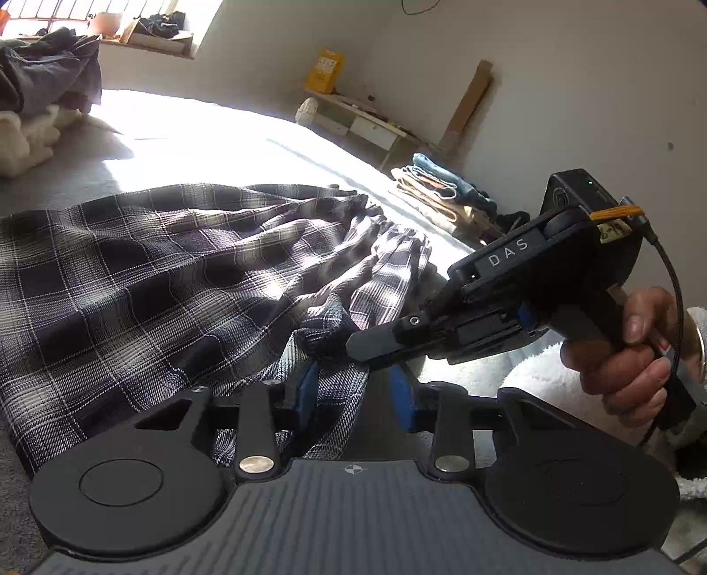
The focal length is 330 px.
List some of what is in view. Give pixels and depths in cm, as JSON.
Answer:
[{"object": "garment", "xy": [145, 274], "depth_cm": 18.7}]

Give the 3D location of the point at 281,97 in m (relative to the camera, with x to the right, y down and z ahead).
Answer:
(-0.446, -1.153, 1.705)

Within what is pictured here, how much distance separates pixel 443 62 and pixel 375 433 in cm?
220.9

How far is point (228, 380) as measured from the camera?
16.5 cm

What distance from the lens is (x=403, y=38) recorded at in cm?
176.4

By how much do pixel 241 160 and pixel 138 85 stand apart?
1274mm

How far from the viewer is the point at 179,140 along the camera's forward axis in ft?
1.476

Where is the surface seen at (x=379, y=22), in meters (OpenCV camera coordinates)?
(0.166, -1.868, 1.745)

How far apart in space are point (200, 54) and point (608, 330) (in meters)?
1.850

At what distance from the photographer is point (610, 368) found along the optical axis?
0.135 meters

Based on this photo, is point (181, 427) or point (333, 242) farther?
point (333, 242)

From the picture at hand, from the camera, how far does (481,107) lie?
5.377 feet

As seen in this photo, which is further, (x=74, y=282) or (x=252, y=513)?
(x=74, y=282)

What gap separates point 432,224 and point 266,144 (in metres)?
0.427

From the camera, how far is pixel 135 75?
40.93 inches

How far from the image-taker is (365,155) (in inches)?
64.54

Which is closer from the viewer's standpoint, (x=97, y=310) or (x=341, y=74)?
(x=97, y=310)

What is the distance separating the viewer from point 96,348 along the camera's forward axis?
131mm
